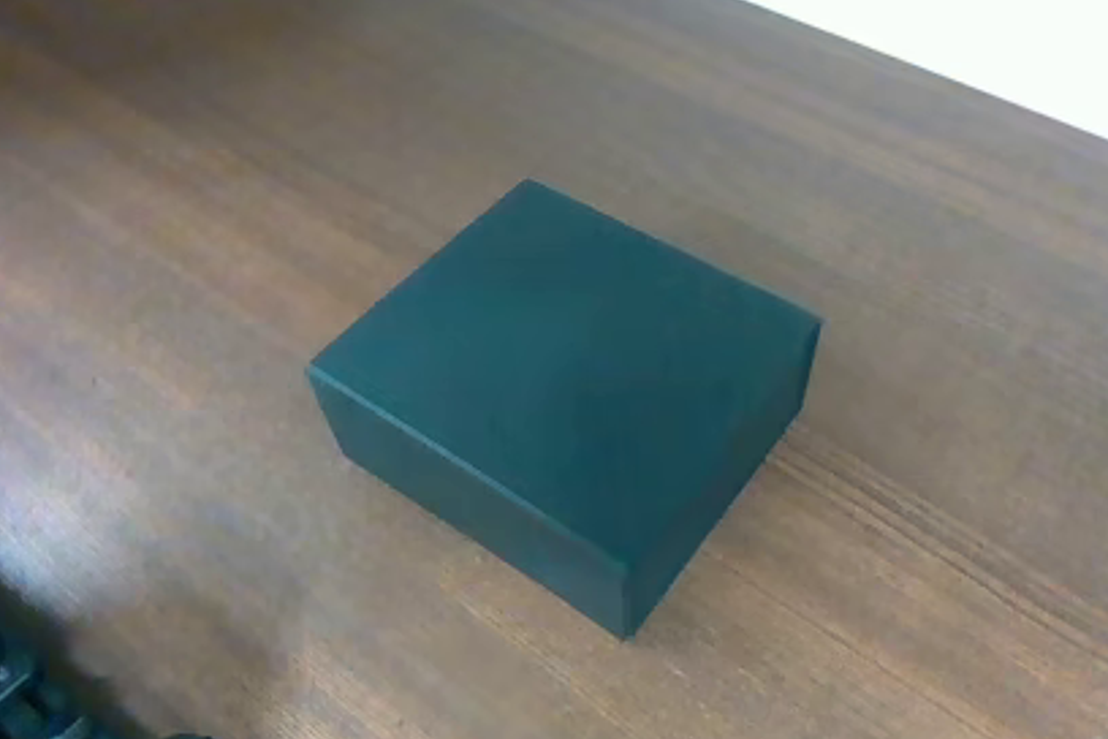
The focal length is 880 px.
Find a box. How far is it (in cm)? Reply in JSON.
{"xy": [563, 384], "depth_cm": 44.5}
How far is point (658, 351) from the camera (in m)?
0.457
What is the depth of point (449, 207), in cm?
64.5
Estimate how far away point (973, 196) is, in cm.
65.1
